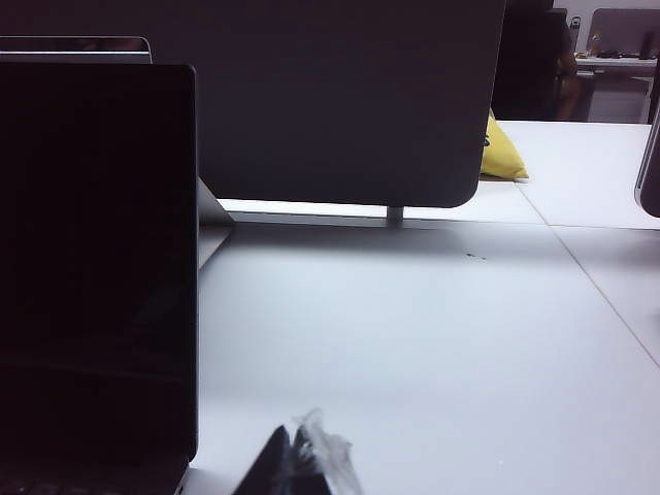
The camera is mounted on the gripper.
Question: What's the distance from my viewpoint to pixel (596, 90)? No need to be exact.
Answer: 180in.

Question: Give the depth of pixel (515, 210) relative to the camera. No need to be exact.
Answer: About 27in.

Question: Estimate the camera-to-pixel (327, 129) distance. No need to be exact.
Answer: 23in or so.

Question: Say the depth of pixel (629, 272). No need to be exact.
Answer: Roughly 21in.

